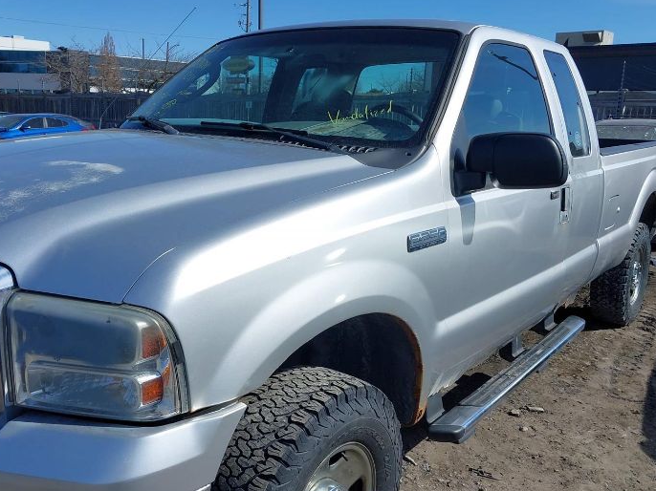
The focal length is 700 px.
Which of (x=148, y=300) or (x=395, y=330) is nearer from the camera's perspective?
(x=148, y=300)

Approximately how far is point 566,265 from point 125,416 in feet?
9.51

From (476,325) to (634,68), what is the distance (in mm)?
26262

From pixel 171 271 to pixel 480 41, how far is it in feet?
6.93

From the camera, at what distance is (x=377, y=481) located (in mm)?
2417

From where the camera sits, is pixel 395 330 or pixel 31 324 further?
pixel 395 330

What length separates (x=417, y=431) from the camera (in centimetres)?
388

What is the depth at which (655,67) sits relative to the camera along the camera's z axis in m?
25.8

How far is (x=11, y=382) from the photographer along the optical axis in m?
1.65

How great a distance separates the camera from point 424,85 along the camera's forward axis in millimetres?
3021

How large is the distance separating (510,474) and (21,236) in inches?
105

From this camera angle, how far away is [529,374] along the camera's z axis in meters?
3.60

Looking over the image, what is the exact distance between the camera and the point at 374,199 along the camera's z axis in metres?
2.33

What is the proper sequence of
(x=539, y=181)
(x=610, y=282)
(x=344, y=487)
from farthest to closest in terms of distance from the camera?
(x=610, y=282) > (x=539, y=181) > (x=344, y=487)

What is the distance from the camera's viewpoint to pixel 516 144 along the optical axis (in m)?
2.61

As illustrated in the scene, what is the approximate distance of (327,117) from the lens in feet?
10.2

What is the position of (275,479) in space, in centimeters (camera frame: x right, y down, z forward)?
(-14, 63, 186)

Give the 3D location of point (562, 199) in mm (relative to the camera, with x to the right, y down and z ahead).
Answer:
(1208, -239, 3646)

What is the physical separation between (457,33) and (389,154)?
32.7 inches

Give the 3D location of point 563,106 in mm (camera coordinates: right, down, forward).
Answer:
(1321, -781, 3977)

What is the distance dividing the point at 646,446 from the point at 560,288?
3.14ft

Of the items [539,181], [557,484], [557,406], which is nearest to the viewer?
[539,181]

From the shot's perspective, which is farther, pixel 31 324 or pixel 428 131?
pixel 428 131
